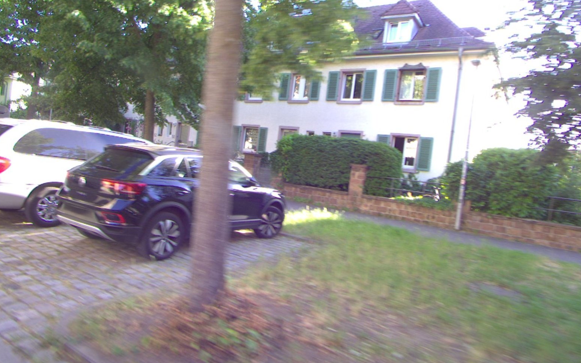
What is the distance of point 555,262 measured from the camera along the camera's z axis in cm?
710

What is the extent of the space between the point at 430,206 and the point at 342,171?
3254mm

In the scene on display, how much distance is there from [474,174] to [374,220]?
310 cm

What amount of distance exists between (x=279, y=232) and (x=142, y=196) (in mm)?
3193

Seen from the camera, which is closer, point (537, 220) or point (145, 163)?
point (145, 163)

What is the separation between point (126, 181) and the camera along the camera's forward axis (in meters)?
4.95

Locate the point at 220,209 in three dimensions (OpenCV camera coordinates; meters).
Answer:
(-0.53, 0.21, 2.86)

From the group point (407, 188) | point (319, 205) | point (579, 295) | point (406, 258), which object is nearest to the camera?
point (579, 295)

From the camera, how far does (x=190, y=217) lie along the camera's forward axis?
18.1ft

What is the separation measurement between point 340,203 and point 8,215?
29.5ft

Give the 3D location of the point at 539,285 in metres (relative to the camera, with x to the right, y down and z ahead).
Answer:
(3.79, 1.53, 5.45)

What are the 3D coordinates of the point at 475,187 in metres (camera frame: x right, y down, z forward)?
(5.32, 0.17, 10.33)

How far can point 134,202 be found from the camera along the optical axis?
15.8 feet

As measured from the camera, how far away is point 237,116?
2900 mm

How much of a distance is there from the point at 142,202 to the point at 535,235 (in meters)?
9.70

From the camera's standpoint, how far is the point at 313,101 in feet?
59.7

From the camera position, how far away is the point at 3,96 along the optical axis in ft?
128

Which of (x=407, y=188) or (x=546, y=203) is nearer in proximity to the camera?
(x=546, y=203)

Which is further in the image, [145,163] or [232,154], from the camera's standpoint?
[145,163]

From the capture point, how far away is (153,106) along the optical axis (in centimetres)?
1298

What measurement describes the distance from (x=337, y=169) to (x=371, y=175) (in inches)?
48.3

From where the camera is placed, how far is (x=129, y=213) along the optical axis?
187 inches

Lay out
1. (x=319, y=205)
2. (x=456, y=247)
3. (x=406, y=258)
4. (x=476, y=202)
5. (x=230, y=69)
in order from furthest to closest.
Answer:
(x=319, y=205) > (x=476, y=202) > (x=456, y=247) > (x=406, y=258) > (x=230, y=69)
